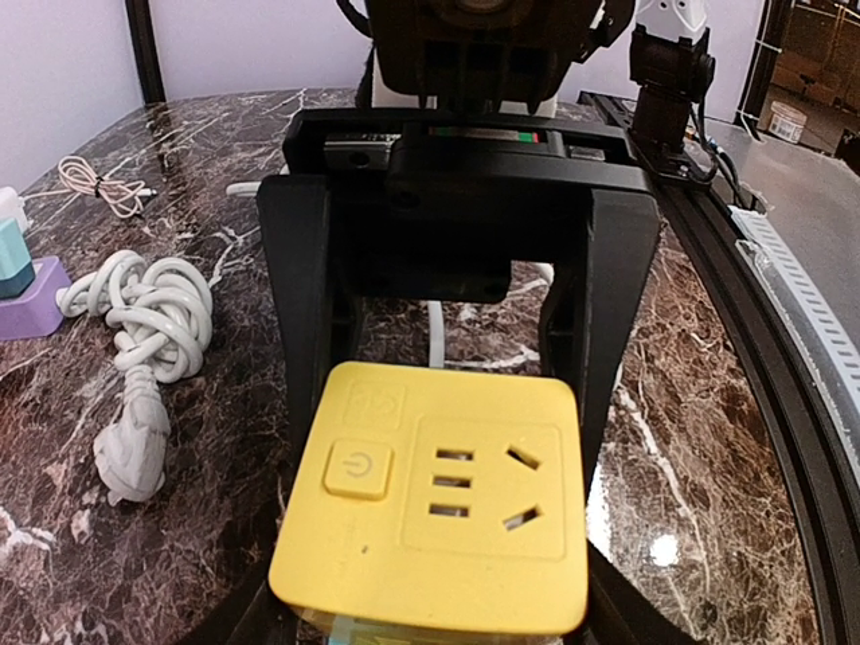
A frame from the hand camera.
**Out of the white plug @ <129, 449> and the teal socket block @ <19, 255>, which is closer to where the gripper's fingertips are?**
The white plug

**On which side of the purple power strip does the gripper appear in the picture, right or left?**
Right

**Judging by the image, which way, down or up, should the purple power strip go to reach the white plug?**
Down

